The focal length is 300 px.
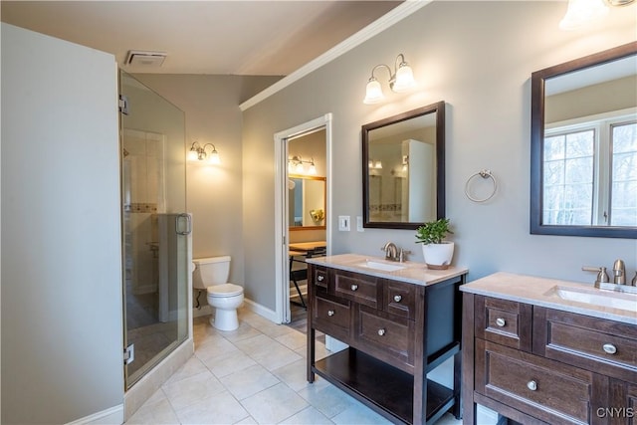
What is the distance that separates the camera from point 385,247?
2188 mm

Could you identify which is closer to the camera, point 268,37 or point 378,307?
point 378,307

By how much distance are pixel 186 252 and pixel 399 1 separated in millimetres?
2813

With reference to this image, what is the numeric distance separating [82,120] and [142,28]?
1211 mm

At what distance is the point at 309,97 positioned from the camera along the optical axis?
9.50ft

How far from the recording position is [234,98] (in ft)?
12.6

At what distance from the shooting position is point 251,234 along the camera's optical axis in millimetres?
3775

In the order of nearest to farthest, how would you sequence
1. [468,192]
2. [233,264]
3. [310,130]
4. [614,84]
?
1. [614,84]
2. [468,192]
3. [310,130]
4. [233,264]

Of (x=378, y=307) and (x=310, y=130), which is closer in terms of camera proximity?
(x=378, y=307)

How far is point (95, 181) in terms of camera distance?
167 cm

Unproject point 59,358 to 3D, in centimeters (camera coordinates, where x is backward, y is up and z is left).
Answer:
(-158, -76, 135)

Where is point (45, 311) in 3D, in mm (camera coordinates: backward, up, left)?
(-1543, -499, 1385)

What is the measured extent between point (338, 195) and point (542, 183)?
1455 mm

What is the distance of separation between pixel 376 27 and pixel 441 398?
2.50m

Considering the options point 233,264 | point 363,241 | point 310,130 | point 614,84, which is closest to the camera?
point 614,84

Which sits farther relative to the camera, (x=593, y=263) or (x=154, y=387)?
(x=154, y=387)

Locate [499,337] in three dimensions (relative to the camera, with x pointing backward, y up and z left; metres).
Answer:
(-1.27, -0.52, -0.75)

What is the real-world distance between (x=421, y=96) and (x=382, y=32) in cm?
62

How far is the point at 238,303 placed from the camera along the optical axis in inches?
123

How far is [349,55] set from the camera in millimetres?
2477

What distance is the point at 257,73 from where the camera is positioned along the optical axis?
3822 millimetres

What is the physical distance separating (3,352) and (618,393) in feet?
8.24

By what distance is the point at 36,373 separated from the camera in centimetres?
152
